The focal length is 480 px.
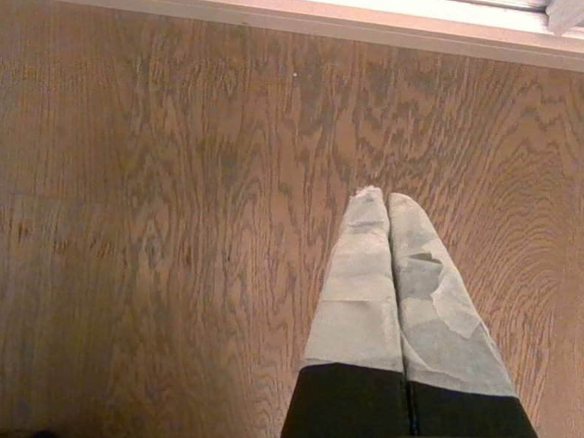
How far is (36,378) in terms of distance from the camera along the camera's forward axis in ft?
1.93

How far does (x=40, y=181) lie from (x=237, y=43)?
0.900ft

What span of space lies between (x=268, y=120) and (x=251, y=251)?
15.1cm

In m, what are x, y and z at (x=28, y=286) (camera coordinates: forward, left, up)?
(0.584, 0.302, -0.079)

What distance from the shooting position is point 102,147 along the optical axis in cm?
57.1

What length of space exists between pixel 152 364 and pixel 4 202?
0.820ft

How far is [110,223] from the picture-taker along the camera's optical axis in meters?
0.57

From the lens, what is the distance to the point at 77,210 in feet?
1.89

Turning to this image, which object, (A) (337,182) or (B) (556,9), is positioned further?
(A) (337,182)

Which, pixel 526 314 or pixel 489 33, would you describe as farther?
pixel 526 314

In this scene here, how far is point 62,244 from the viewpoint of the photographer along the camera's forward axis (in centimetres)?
57.9

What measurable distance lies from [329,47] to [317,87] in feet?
0.15

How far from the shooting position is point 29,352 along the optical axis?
0.59 metres

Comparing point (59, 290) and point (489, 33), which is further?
point (59, 290)

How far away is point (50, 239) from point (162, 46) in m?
0.26

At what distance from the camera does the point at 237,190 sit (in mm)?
562

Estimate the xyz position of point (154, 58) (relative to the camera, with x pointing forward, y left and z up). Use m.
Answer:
(0.563, 0.152, 0.180)

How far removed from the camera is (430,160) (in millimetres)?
542

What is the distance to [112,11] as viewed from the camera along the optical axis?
56.3cm

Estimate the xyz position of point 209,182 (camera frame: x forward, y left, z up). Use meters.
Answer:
(0.564, 0.092, 0.041)

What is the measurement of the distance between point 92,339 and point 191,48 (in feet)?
1.16
